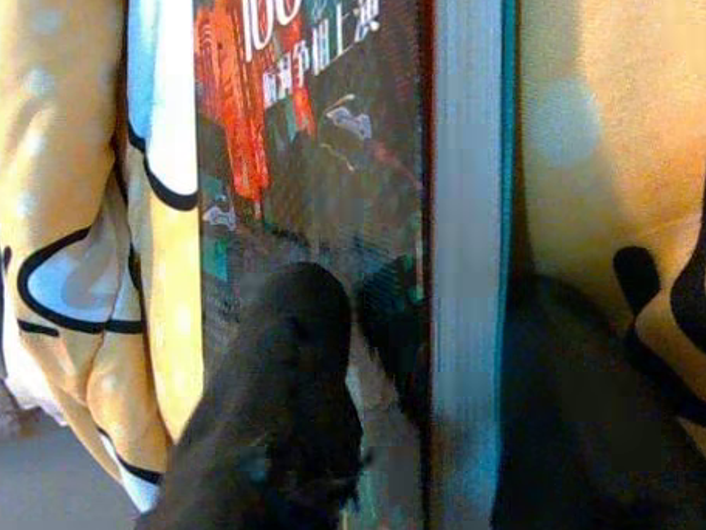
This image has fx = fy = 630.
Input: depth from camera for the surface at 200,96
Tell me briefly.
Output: 0.201 m, roughly.
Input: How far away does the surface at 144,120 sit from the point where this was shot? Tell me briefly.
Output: 0.270 m or so.
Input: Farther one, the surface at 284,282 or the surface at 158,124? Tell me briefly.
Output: That would be the surface at 158,124.
